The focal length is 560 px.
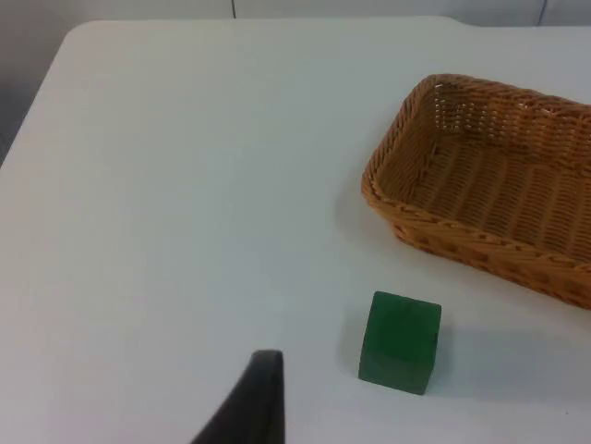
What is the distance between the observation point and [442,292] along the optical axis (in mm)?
462

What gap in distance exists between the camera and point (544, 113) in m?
0.520

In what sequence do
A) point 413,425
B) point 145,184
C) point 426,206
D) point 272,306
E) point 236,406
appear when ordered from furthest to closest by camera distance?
point 145,184 > point 426,206 > point 272,306 > point 413,425 > point 236,406

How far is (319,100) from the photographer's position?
625 mm

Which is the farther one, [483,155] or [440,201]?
[483,155]

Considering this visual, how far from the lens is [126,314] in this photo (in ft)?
1.491

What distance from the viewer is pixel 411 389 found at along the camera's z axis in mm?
404

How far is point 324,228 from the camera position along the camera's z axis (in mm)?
508

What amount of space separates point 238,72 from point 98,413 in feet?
1.351

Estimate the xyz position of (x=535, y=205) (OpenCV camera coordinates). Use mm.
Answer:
(210, -24, 508)

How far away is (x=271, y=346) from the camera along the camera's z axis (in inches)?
17.07

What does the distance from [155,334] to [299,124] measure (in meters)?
0.274

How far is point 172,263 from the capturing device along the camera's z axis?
48.6cm

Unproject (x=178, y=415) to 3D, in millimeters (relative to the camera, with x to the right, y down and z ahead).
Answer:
(-85, 129, 400)

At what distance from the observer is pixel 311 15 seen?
2.394ft

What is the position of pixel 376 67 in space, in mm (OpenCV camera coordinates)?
(90, -191, 661)

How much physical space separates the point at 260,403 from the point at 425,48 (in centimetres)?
66.3

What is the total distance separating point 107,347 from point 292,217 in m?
0.191

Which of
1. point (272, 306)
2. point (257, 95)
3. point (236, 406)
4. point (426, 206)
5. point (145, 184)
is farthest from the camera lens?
point (257, 95)

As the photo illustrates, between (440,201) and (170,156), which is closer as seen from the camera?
(440,201)

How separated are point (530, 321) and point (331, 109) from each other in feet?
0.992

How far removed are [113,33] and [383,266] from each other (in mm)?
477
